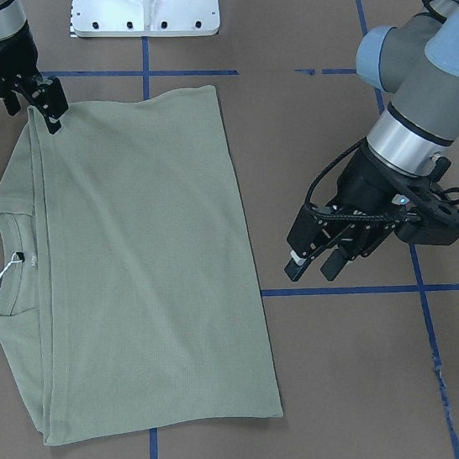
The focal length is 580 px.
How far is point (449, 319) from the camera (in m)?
0.840
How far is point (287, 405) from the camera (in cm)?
77.6
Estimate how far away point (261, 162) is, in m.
0.932
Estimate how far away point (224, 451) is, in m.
0.750
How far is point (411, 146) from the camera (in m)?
0.572
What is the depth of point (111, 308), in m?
0.816
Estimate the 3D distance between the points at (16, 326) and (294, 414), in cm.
39.6
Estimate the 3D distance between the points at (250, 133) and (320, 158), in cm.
12.2
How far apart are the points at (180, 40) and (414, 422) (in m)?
0.712
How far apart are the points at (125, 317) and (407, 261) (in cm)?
43.1
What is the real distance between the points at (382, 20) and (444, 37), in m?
0.585
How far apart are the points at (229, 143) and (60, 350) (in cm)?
41.8
